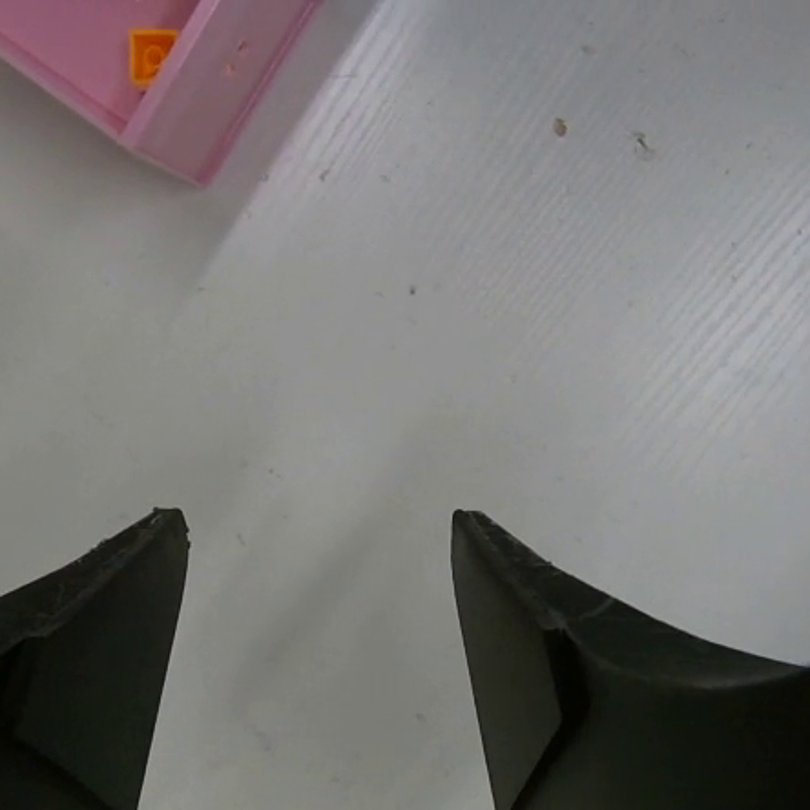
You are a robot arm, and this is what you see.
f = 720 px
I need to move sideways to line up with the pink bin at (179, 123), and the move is 3.7 cm to the left.
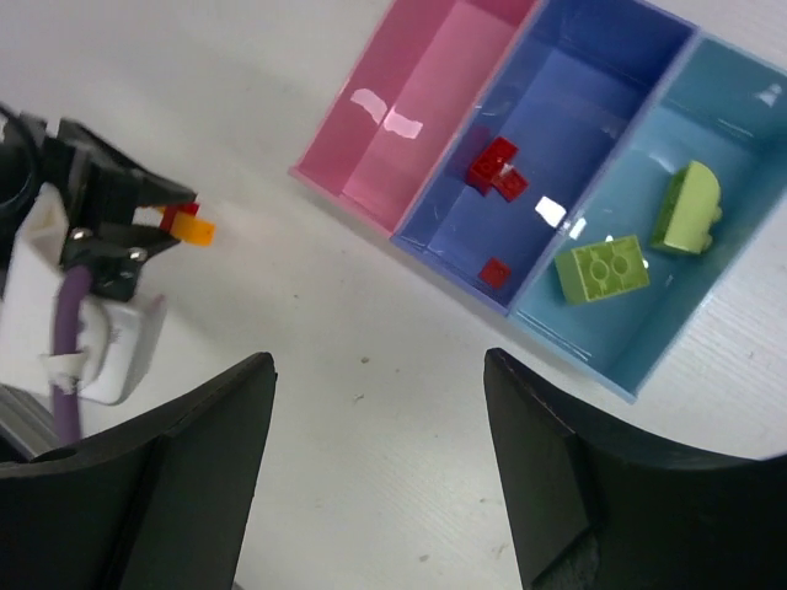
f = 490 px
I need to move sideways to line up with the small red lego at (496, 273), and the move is 7.1 cm to the right.
